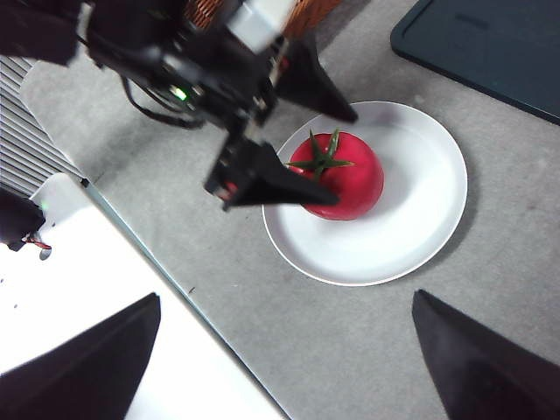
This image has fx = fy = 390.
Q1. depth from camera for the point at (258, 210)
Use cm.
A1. 40.9 cm from the camera.

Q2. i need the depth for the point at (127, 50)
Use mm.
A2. Roughly 231 mm from the viewpoint.

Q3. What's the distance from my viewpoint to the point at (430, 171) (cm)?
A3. 35.7 cm or so.

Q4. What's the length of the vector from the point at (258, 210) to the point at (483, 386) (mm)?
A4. Roughly 334 mm in a straight line.

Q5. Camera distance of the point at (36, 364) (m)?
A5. Maybe 0.081 m.

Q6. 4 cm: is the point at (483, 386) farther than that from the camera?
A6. Yes.

